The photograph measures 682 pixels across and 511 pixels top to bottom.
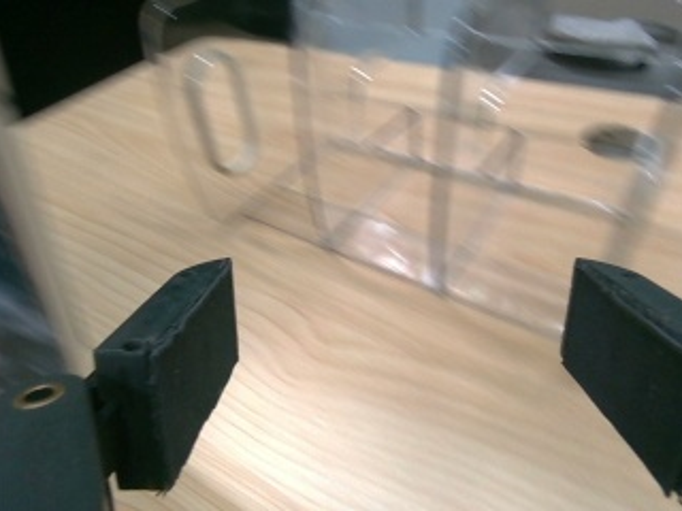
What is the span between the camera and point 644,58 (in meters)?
1.608

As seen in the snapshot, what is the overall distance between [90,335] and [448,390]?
0.208m

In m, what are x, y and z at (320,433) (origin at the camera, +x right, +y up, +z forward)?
(-0.009, -0.082, 0.215)

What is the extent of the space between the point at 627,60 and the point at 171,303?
6.738ft

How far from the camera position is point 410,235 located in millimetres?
304

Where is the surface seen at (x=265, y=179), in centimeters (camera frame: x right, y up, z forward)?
(-6.0, 6.0, 37.2)

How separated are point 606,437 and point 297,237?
20.9 centimetres

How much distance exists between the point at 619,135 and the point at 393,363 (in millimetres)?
272

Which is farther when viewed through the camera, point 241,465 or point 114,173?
point 114,173

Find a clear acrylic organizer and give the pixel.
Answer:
[423, 160]

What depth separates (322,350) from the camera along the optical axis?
0.248 meters

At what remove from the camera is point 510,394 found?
0.705 feet

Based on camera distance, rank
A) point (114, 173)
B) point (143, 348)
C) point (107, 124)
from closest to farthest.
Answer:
point (143, 348) → point (114, 173) → point (107, 124)

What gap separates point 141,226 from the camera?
34.6 cm

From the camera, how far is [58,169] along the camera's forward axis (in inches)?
16.75

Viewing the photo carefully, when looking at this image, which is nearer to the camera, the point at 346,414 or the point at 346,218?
the point at 346,414

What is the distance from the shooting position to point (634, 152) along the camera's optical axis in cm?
33.6

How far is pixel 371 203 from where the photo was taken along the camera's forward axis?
0.332 m
